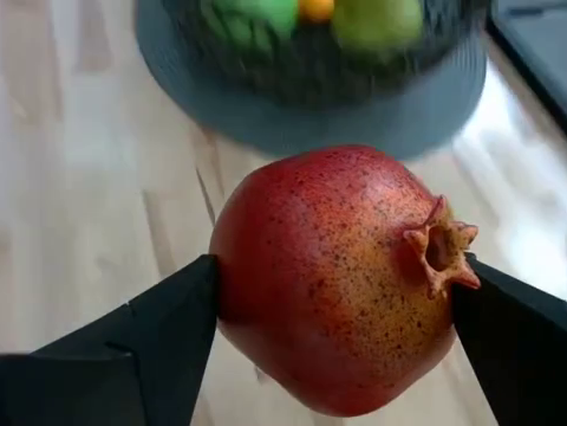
Determine the physical width of the pomegranate at (339, 244). Measure in inches. Answer in a sentence.
Answer: Edge to edge, the pomegranate at (339, 244) spans 2.7 inches.
what depth is the basket at (307, 76) at
Measure in inches. Answer in a sentence.
Answer: In this image, the depth of the basket at (307, 76) is roughly 11.6 inches.
Measure the basket at (307, 76) to the pomegranate at (339, 244), straight line. Measure in inches. Reply in plain English.
Answer: Straight-line distance, the basket at (307, 76) to the pomegranate at (339, 244): 9.1 inches.
